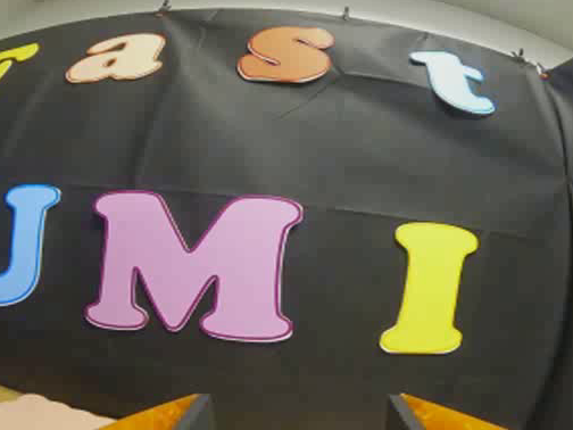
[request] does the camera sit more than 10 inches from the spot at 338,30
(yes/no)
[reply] Yes
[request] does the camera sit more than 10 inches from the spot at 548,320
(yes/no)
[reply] Yes
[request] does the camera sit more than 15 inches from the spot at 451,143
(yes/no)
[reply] Yes
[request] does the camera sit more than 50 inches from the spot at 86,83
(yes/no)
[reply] No
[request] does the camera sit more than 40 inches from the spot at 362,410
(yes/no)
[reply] No
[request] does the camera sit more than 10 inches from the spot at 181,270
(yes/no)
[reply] Yes
